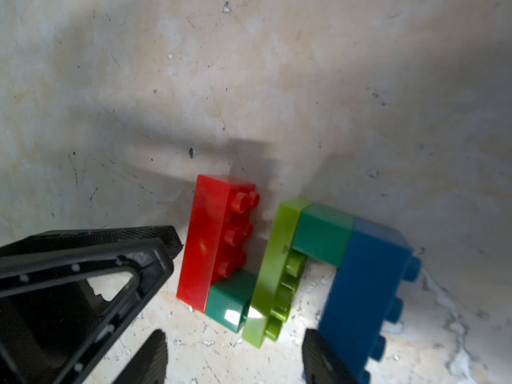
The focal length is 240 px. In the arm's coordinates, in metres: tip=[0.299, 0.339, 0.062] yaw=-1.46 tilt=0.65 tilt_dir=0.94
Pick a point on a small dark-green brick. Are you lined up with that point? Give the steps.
Small dark-green brick: pixel (228, 297)
Spot straight below the gripper: (248, 320)
Offset right in the image ≈ -0.010 m
Offset up in the image ≈ 0.008 m
Image right, in the arm's axes = (cos(yaw), sin(yaw)) = (cos(-1.46), sin(-1.46)) = (0.111, -0.994)
Image up, in the arm's axes = (-sin(yaw), cos(yaw)) = (0.994, 0.111)
Move = offset right * image right + offset up * image up = -0.010 * (0.111, -0.994) + 0.008 * (0.994, 0.111) = (0.007, 0.011) m
Target = tip + move = (0.299, 0.339) + (0.007, 0.011) = (0.306, 0.350) m
Distance to move = sqrt(0.007^2 + 0.011^2) = 0.013 m
Lined up (within 0.02 m)? 0.013 < 0.02, so yes
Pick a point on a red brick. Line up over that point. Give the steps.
Red brick: pixel (206, 236)
Spot straight below the gripper: (248, 320)
Offset right in the image ≈ -0.022 m
Offset up in the image ≈ 0.034 m
Image right, in the arm's axes = (cos(yaw), sin(yaw)) = (cos(-1.46), sin(-1.46)) = (0.111, -0.994)
Image up, in the arm's axes = (-sin(yaw), cos(yaw)) = (0.994, 0.111)
Move = offset right * image right + offset up * image up = -0.022 * (0.111, -0.994) + 0.034 * (0.994, 0.111) = (0.031, 0.026) m
Target = tip + move = (0.299, 0.339) + (0.031, 0.026) = (0.330, 0.365) m
Distance to move = sqrt(0.031^2 + 0.026^2) = 0.040 m
Lined up already (within 0.02 m)? 0.040 >= 0.02, so no
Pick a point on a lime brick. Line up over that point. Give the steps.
Lime brick: pixel (273, 265)
Spot straight below the gripper: (248, 320)
Offset right in the image ≈ 0.011 m
Offset up in the image ≈ 0.025 m
Image right, in the arm's axes = (cos(yaw), sin(yaw)) = (cos(-1.46), sin(-1.46)) = (0.111, -0.994)
Image up, in the arm's axes = (-sin(yaw), cos(yaw)) = (0.994, 0.111)
Move = offset right * image right + offset up * image up = 0.011 * (0.111, -0.994) + 0.025 * (0.994, 0.111) = (0.026, -0.008) m
Target = tip + move = (0.299, 0.339) + (0.026, -0.008) = (0.325, 0.331) m
Distance to move = sqrt(0.026^2 + (-0.008)^2) = 0.027 m
Lined up already (within 0.02 m)? 0.027 >= 0.02, so no
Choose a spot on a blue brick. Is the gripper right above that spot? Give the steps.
Blue brick: pixel (358, 293)
Spot straight below the gripper: (248, 320)
Offset right in the image ≈ 0.043 m
Offset up in the image ≈ 0.020 m
Image right, in the arm's axes = (cos(yaw), sin(yaw)) = (cos(-1.46), sin(-1.46)) = (0.111, -0.994)
Image up, in the arm's axes = (-sin(yaw), cos(yaw)) = (0.994, 0.111)
Move = offset right * image right + offset up * image up = 0.043 * (0.111, -0.994) + 0.020 * (0.994, 0.111) = (0.025, -0.041) m
Target = tip + move = (0.299, 0.339) + (0.025, -0.041) = (0.324, 0.298) m
Distance to move = sqrt(0.025^2 + (-0.041)^2) = 0.048 m
Lined up (within 0.02 m)? 0.048 >= 0.02, so no
